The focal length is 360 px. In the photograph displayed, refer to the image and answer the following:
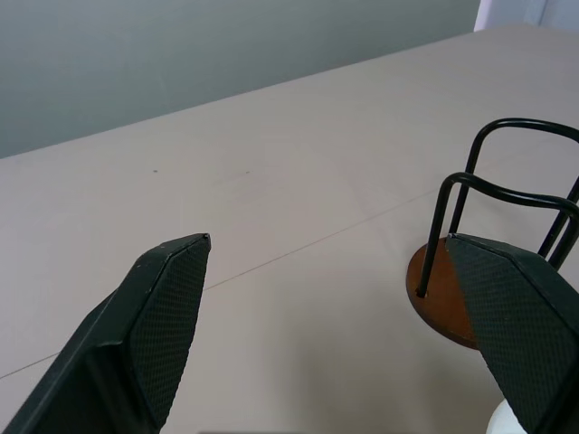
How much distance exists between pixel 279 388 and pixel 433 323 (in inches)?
4.59

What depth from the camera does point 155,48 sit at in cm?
62.9

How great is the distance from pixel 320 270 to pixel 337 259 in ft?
0.064

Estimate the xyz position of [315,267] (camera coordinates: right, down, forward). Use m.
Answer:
(0.022, 0.042, 0.305)

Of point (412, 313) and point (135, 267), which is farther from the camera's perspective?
point (412, 313)

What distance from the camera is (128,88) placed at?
647 millimetres

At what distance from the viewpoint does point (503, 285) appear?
78mm

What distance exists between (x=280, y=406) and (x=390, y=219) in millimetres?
197

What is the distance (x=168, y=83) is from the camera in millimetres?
664

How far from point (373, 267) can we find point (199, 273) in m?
0.227

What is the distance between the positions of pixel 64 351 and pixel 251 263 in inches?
10.09

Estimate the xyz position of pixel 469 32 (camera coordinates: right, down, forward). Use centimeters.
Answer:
(44.5, -46.3, 87.4)

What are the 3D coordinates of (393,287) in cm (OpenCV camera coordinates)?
(8.2, 5.5, 28.2)

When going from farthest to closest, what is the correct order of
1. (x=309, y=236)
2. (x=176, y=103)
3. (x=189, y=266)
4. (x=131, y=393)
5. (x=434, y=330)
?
(x=176, y=103) → (x=309, y=236) → (x=434, y=330) → (x=189, y=266) → (x=131, y=393)

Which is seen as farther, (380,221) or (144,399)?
(380,221)

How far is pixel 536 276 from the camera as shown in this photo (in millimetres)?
71

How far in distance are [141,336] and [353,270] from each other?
0.250 meters

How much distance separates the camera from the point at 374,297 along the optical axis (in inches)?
10.86

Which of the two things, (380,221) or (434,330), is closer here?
(434,330)

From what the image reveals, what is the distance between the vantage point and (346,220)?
1.138 feet

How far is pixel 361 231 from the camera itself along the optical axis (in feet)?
1.092

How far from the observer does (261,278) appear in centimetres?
30.1

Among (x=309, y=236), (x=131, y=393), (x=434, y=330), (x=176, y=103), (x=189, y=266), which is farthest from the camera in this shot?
(x=176, y=103)
